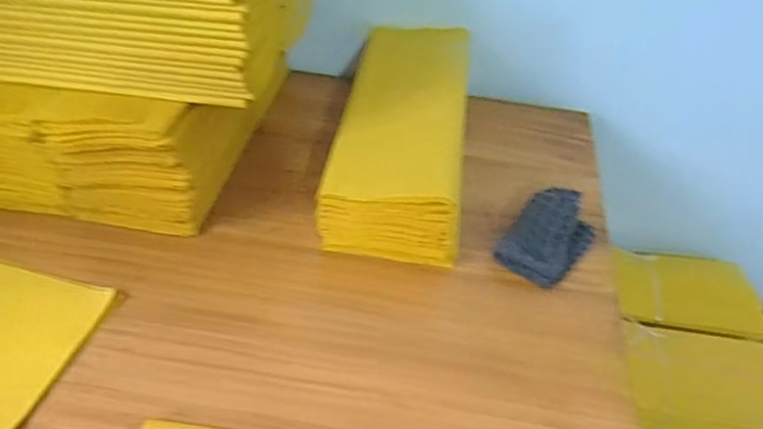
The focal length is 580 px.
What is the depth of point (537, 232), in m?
0.55
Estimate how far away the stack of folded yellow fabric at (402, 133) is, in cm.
64.2
